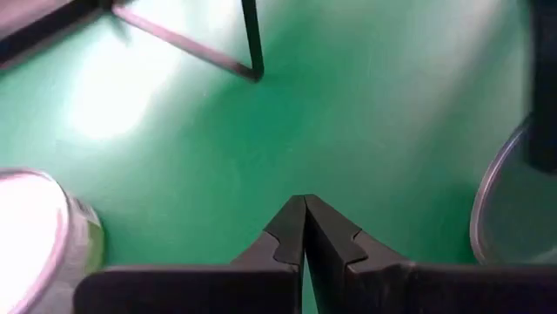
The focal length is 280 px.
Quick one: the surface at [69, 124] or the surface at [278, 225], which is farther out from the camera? surface at [69, 124]
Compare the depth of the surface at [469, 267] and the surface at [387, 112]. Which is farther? surface at [387, 112]
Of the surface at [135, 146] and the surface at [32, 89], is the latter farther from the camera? Yes
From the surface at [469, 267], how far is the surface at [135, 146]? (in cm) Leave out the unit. 19.4
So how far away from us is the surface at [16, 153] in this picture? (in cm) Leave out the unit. 18.5
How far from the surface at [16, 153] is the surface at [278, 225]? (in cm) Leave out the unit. 20.6
